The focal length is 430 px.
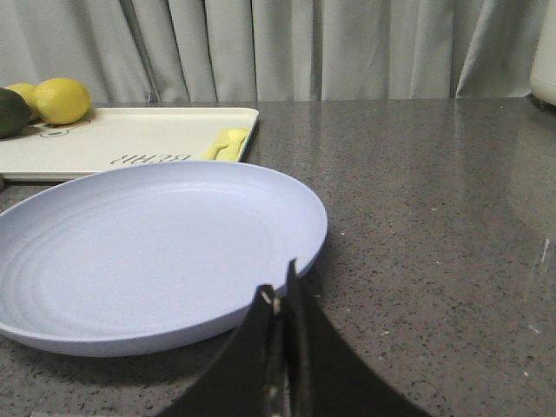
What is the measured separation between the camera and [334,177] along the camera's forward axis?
0.427 meters

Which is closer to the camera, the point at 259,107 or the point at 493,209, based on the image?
the point at 493,209

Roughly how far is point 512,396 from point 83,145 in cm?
51.2

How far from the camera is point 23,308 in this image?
0.244 meters

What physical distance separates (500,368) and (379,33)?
60.6cm

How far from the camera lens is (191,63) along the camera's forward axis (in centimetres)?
73.8

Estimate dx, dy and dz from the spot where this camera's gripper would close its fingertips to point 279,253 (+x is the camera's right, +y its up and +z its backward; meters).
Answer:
(0.000, -0.005, -0.172)

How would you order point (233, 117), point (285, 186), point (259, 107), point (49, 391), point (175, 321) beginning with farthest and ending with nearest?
point (259, 107), point (233, 117), point (285, 186), point (175, 321), point (49, 391)

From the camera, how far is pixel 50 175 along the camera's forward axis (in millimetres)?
427

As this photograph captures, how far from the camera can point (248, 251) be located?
29.8 cm

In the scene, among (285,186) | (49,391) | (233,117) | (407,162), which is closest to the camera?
(49,391)

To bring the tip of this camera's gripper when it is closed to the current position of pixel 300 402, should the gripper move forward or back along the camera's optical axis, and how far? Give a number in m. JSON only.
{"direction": "back", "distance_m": 0.050}

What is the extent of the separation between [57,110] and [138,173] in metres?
0.298

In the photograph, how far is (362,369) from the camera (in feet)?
0.240

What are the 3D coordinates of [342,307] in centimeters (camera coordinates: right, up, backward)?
(3.9, -6.4, -24.9)

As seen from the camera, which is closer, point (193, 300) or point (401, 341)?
point (401, 341)

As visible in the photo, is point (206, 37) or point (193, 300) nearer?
point (193, 300)

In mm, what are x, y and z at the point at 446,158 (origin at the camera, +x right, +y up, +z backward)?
(186, 43, -466)

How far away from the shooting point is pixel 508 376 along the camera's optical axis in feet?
0.663

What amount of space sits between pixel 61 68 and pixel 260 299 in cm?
79.2

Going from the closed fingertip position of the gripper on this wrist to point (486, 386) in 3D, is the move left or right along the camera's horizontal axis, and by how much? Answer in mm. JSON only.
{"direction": "right", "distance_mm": 94}

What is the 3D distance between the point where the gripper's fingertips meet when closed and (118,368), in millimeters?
137

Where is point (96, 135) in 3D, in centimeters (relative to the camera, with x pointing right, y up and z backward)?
(-23.9, 8.4, -57.7)

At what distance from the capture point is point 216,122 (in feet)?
2.046

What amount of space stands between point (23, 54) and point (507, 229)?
0.788 metres

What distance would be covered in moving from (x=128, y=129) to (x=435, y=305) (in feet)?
1.598

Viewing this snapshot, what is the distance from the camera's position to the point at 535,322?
233 millimetres
